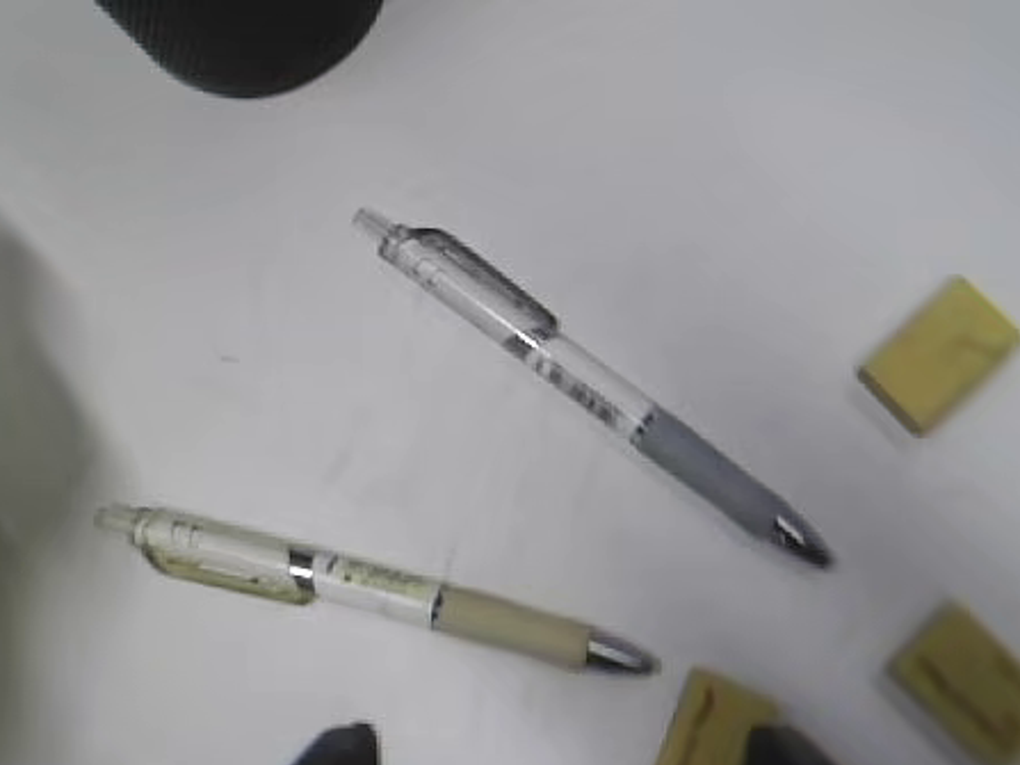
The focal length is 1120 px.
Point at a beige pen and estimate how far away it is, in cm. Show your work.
Pixel: (375, 590)
Opposite edges: (101, 525), (657, 664)
Size in pixels = sqrt((657 - 101)**2 + (664 - 525)**2) = 573 px
Physical size ~ 14.7 cm
Distance = focal length * physical size / size in pixels = 1120 * 14.7 / 573 = 28.7 cm
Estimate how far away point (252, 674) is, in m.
0.28
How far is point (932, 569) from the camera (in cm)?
26.4
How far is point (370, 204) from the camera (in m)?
0.29
